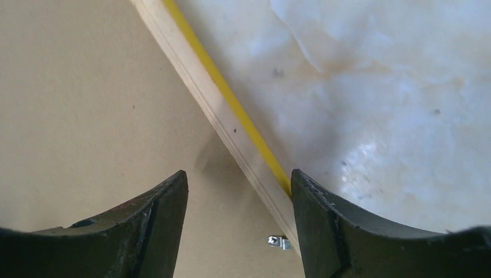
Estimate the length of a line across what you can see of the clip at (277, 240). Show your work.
Actual size: about 1.6 cm
Edges: (268, 238), (290, 245)
Size in the image = sqrt((290 - 268)^2 + (245 - 238)^2) = 23 px
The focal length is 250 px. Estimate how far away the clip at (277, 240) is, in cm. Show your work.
Depth = focal length * actual size / size in the image = 250 * 1.6 / 23 = 17.4 cm
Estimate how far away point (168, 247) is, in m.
0.11
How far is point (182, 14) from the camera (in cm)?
15.1
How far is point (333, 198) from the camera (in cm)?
9.9
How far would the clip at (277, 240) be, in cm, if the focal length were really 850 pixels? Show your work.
Depth = focal length * actual size / size in the image = 850 * 1.6 / 23 = 59.1 cm
